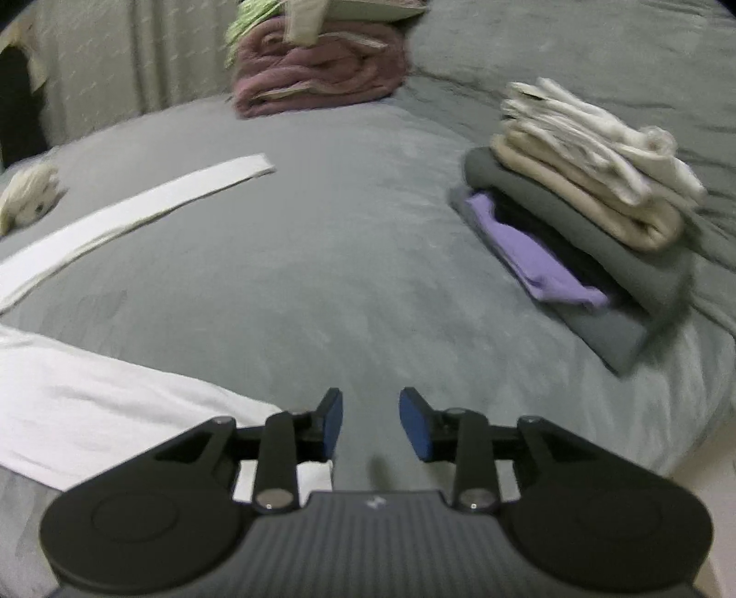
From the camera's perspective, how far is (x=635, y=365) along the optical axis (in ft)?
0.809

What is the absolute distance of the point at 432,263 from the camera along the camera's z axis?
13.43 inches

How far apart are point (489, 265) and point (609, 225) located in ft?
0.452

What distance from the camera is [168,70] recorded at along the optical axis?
159.4cm

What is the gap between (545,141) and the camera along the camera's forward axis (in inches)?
10.01

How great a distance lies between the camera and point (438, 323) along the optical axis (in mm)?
283

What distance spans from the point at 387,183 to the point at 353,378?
32.9 centimetres

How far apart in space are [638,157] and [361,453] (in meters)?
0.295

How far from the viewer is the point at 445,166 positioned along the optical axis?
0.512 metres

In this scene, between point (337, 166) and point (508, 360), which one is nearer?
point (508, 360)

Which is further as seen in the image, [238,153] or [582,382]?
[238,153]

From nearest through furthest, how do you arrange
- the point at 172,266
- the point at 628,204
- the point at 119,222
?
the point at 628,204
the point at 172,266
the point at 119,222

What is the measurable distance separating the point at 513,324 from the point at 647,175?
180mm

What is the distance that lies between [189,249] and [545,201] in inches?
15.35

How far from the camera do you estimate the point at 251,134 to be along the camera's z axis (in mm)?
686

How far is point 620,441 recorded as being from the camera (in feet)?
0.649

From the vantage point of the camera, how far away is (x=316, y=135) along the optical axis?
65.2 centimetres

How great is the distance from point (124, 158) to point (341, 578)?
1011 millimetres

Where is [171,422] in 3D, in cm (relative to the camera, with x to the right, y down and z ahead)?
(-14.7, 7.6, 20.7)

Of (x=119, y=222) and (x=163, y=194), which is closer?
(x=119, y=222)

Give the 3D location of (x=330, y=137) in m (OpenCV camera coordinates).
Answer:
(-0.092, -0.371, 0.635)

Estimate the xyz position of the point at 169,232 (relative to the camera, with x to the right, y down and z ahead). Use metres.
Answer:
(-0.272, -0.113, 0.384)

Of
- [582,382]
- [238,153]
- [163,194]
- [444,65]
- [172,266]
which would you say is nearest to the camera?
[582,382]
